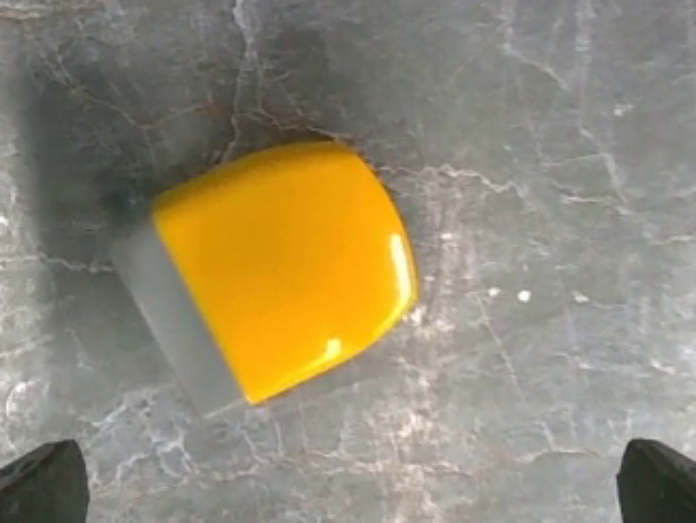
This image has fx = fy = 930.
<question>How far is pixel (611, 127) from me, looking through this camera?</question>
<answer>It's 20.2 cm away.</answer>
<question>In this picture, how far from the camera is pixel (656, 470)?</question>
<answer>12.8 cm or so.</answer>
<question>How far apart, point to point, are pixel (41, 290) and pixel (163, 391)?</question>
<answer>Estimated: 3.3 cm.</answer>
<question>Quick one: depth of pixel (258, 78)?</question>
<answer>The depth is 18.7 cm.</answer>
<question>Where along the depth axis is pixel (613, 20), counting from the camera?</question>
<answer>Depth: 19.5 cm.</answer>
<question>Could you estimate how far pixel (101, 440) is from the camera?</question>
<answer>Depth: 20.3 cm.</answer>
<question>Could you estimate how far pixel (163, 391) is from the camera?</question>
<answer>Roughly 20.2 cm.</answer>
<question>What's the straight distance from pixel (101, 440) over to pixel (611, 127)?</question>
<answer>I get 13.0 cm.</answer>
